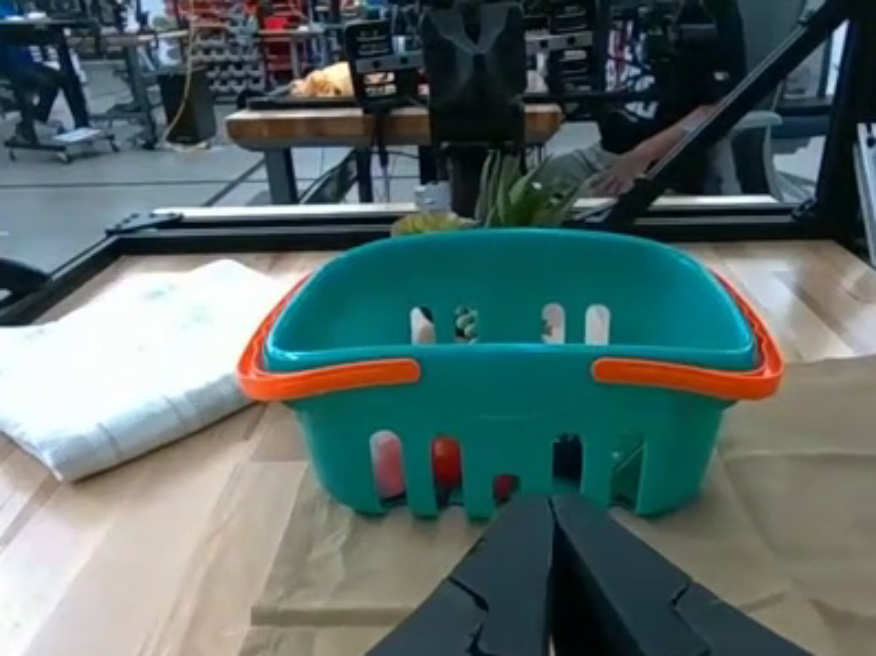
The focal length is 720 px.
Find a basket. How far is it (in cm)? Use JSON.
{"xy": [623, 399], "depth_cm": 28.4}
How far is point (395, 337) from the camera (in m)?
0.423
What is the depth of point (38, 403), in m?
0.397
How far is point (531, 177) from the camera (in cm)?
48.6
